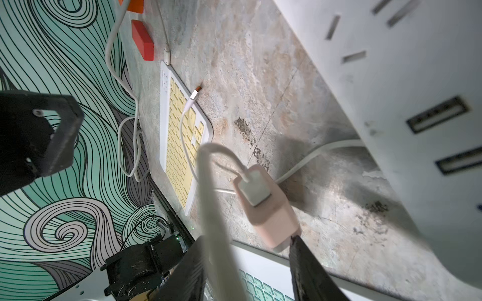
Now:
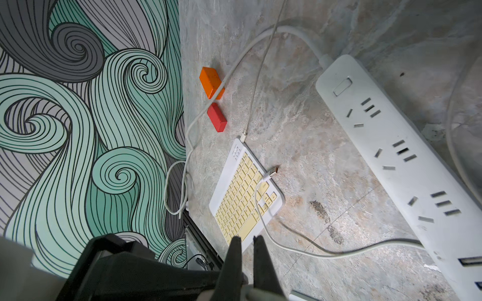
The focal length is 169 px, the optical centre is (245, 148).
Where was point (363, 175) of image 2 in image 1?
[285, 50]
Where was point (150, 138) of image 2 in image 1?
[87, 87]
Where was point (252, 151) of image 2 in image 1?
[178, 74]
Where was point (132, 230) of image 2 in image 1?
[86, 196]
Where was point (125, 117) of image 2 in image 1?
[42, 55]
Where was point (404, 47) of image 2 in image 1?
out of view
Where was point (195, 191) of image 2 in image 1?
[150, 149]
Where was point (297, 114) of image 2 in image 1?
out of view
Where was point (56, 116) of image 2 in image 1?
out of view
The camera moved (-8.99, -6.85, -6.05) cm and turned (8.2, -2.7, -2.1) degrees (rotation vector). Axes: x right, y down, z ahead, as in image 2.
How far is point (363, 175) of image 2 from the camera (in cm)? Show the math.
Same point in image 1: (285, 50)
Lens distortion: small, but non-square pixels can throw off triangulation
Depth ≈ 17.6 cm
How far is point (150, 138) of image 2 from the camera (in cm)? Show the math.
Same point in image 1: (87, 87)
Lens distortion: small
Without the rotation = (87, 87) rotated by (-8.2, 2.7, 2.1) degrees = (109, 110)
Shift in x = 109 - 150 = -41 px
Pixels from centre = 109 - 245 = -136 px
Depth = (focal length × move right - pixels from centre × move ahead) / shift = (169 × (-8.99) - (-136) × (-6.05)) / (-41) = (-1519.31 - 822.8) / (-41) = -2342.11 / (-41) = 57.1 cm
